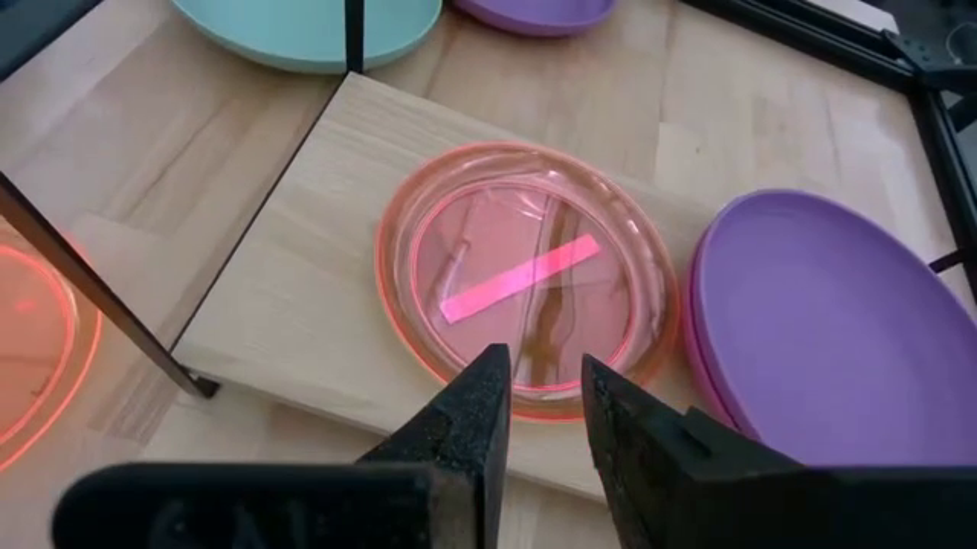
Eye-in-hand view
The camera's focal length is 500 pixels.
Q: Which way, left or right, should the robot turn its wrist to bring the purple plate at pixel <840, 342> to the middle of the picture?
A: right
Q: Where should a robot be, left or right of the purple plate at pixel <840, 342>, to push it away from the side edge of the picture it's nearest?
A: right
